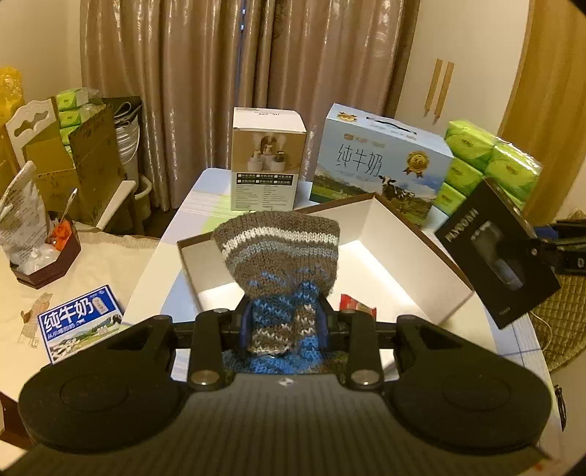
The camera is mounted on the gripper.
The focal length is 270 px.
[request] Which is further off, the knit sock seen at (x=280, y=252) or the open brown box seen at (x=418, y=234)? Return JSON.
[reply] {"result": "open brown box"}
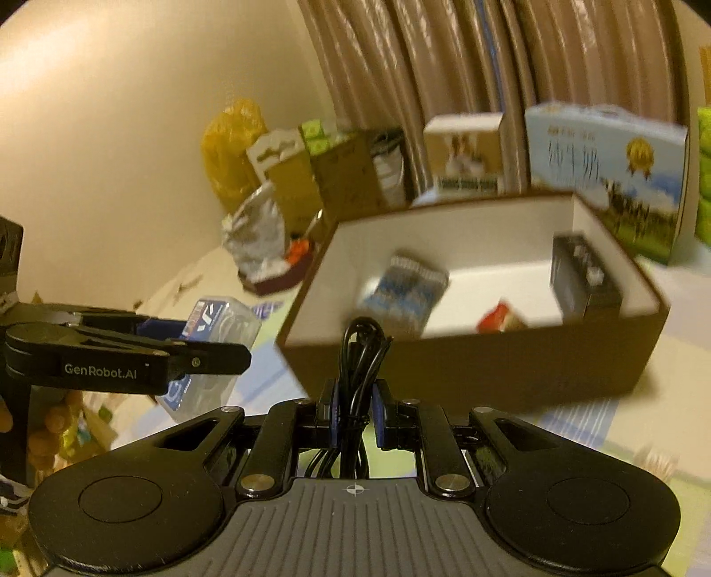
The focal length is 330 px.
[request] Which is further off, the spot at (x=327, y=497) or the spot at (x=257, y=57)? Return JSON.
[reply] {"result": "spot at (x=257, y=57)"}
